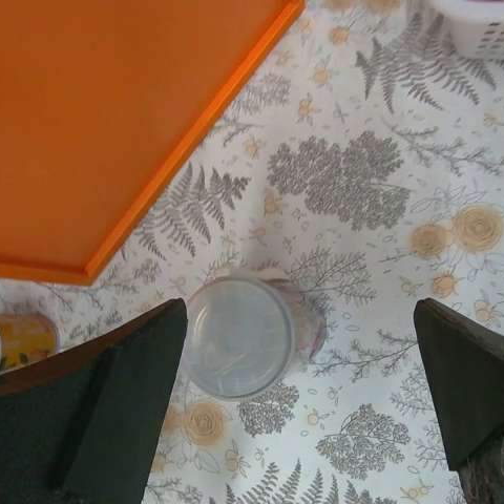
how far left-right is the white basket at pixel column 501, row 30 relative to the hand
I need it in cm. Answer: right 14.1
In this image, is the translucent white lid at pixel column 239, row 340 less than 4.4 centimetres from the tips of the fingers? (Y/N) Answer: N
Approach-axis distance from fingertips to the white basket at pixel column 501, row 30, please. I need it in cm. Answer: 22.9
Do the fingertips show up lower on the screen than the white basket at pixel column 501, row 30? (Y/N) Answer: Y
